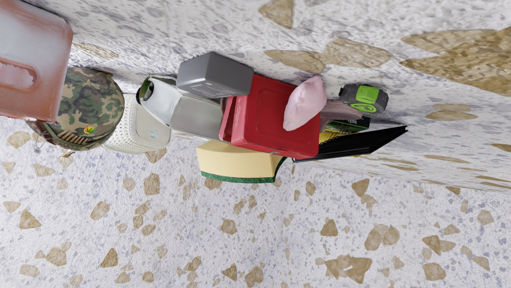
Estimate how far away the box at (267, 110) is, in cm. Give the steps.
Opposite edges: (225, 106), (319, 128)
Actual size ≈ 17.3 cm
Size in pixels = √((319 - 225)² + (128 - 106)²) = 97 px
Focal length ≈ 370 px
Distance = focal length × actual size / size in pixels = 370 × 17.3 / 97 = 66.0 cm
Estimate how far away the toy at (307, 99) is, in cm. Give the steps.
Opposite edges: (282, 127), (326, 92)
Actual size ≈ 9.0 cm
Size in pixels = √((326 - 282)² + (127 - 92)²) = 56 px
Distance = focal length × actual size / size in pixels = 370 × 9.0 / 56 = 59.5 cm
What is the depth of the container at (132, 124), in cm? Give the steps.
Opposite edges: (135, 94), (111, 150)
Actual size ≈ 18.8 cm
Size in pixels = √((135 - 111)² + (150 - 94)²) = 61 px
Distance = focal length × actual size / size in pixels = 370 × 18.8 / 61 = 114.0 cm
